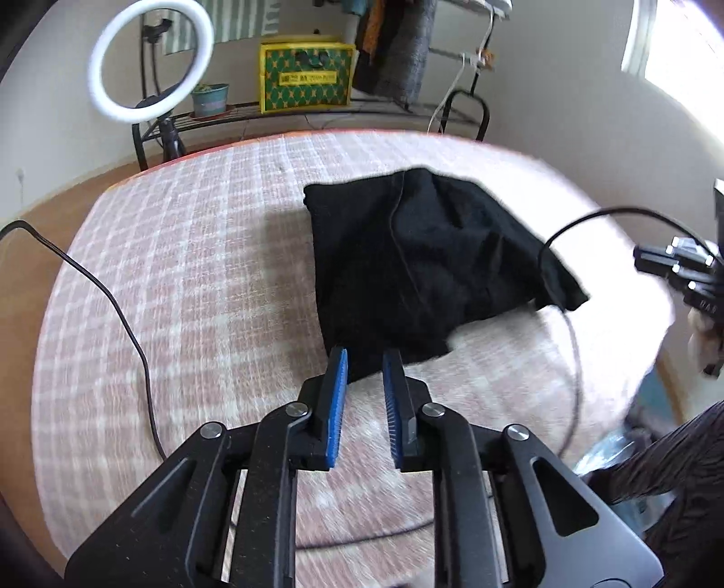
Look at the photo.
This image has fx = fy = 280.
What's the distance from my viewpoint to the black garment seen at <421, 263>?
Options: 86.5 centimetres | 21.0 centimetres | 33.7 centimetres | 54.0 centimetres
21.0 centimetres
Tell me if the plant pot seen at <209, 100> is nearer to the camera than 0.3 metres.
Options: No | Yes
No
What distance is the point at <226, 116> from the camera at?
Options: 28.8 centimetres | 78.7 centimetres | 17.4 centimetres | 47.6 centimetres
78.7 centimetres
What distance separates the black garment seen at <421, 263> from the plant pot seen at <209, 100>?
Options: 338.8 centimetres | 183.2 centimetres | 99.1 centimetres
99.1 centimetres
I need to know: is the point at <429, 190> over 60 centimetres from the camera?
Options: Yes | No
No
